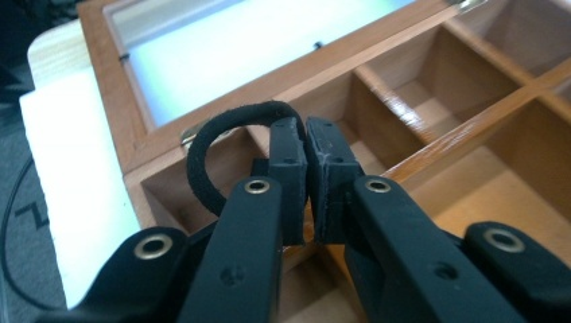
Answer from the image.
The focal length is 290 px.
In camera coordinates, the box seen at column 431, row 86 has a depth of 19.7 cm.
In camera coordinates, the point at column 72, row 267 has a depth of 17.1 cm.
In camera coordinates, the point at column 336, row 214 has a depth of 8.7 cm.
